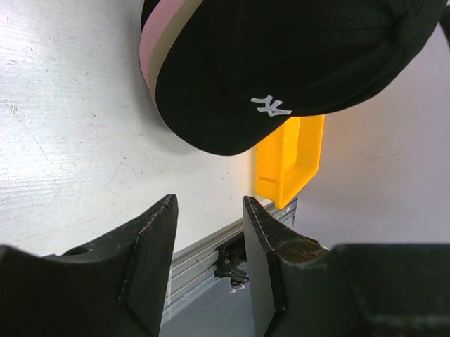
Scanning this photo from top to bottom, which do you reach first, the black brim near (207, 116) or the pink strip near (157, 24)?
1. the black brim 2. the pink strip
2. the pink strip
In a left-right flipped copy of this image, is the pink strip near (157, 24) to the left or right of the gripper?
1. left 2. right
2. right
